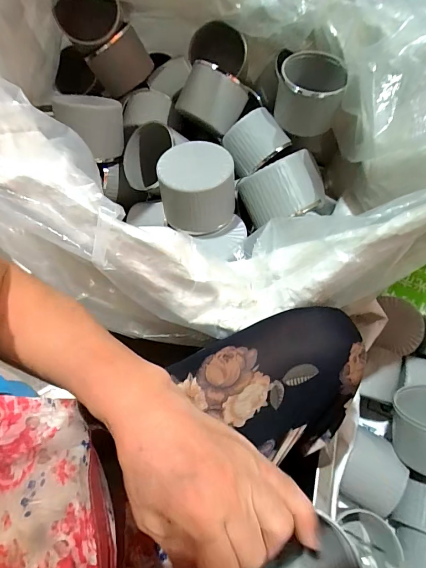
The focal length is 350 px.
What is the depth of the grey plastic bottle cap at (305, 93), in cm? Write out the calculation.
Endpoints: (311, 50), (311, 137)
Actual size ≈ 14.2 cm
Apparent size = 137 - 50 = 87 px
Distance = focal length × actual size / apparent size = 350 × 14.2 / 87 = 57.1 cm
